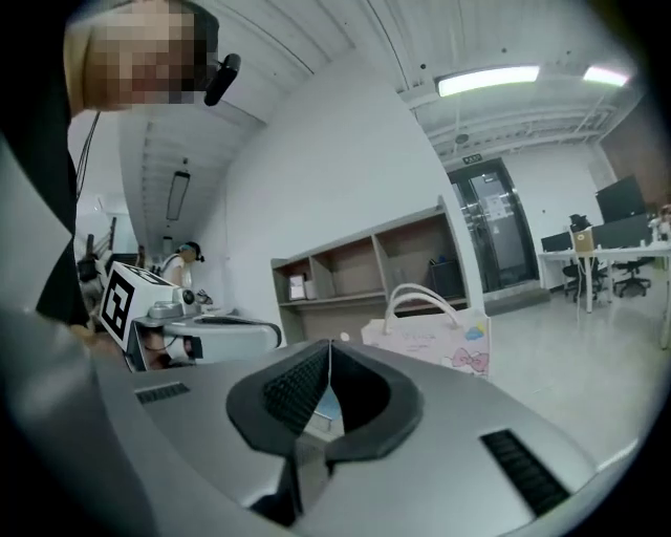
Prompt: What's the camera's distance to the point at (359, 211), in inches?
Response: 28.5 in

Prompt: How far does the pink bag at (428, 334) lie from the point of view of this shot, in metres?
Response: 0.360 m

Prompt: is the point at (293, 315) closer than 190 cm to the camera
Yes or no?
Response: yes

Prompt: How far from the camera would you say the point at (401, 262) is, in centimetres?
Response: 61.9 cm

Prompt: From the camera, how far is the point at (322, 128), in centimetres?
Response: 82.2 cm

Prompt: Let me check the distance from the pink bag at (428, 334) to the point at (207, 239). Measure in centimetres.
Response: 291.3 cm

